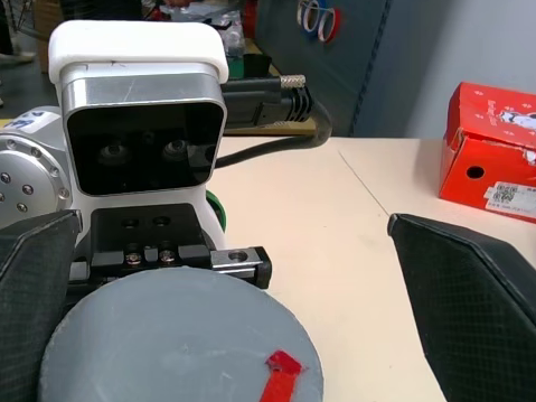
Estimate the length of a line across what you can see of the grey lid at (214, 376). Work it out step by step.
Real size ≈ 4.6 cm
Endpoints: (40, 376), (322, 376)
Apparent size = 322 - 40 = 282 px
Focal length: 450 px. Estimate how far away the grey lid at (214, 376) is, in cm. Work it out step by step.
Depth = focal length × real size / apparent size = 450 × 4.6 / 282 = 7.3 cm
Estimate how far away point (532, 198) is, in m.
0.564
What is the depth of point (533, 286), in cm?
6.4
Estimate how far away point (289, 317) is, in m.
0.085
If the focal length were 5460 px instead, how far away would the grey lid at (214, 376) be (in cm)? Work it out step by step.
Depth = focal length × real size / apparent size = 5460 × 4.6 / 282 = 89.1 cm
